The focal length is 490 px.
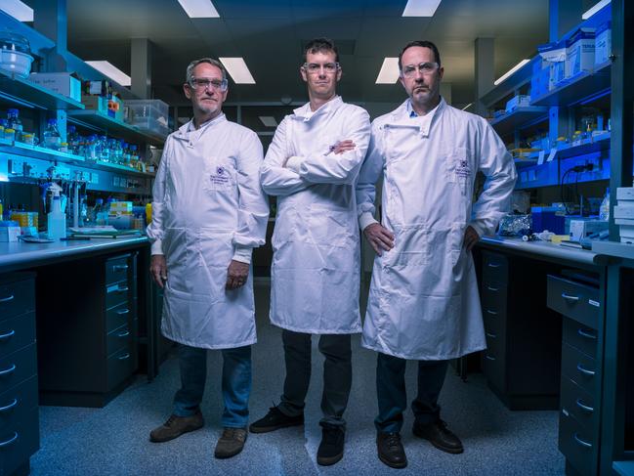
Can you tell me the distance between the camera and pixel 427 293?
68.9 inches

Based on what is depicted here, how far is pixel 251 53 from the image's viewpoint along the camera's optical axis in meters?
5.60

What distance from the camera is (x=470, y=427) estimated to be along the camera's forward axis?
2.13 m

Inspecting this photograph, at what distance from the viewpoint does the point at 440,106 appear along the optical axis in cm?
184

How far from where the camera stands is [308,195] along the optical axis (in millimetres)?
1804

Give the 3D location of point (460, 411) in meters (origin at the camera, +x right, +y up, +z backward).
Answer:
(0.68, -0.83, -2.31)

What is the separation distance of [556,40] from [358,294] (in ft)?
9.46

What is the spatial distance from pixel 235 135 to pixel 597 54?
199 centimetres

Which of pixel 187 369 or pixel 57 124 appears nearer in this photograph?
pixel 187 369

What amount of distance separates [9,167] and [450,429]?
2814 millimetres

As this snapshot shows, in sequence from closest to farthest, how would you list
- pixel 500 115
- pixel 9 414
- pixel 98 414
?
pixel 9 414
pixel 98 414
pixel 500 115

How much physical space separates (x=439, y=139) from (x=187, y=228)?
1004 millimetres

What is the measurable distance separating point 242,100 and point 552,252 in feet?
22.0

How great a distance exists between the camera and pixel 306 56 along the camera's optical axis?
1880 millimetres

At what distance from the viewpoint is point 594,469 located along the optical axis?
145 cm

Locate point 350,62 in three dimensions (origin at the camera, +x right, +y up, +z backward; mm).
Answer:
(406, 2146, -5930)

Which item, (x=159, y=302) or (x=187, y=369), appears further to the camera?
(x=159, y=302)

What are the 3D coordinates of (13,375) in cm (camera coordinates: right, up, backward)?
(-97, -44, -154)

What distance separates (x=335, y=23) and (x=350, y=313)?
382 cm

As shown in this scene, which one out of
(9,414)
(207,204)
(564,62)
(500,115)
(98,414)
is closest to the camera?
(9,414)

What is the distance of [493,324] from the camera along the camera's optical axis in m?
2.47

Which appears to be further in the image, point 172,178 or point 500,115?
point 500,115

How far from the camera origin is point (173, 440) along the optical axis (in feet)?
6.45
